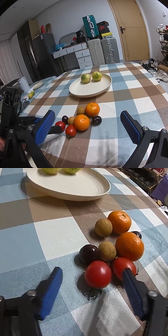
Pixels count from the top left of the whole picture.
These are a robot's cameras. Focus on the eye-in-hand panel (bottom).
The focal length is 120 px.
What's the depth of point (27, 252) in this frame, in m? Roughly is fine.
Maybe 0.14m.
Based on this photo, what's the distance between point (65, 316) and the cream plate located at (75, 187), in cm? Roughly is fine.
Estimated: 25cm.
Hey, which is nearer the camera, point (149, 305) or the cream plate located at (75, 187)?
Point (149, 305), it seems.
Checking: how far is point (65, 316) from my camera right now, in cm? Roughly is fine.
Point (65, 316) sits about 11cm away.
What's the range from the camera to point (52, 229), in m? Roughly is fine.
Approximately 0.17m.
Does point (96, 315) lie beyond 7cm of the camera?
yep
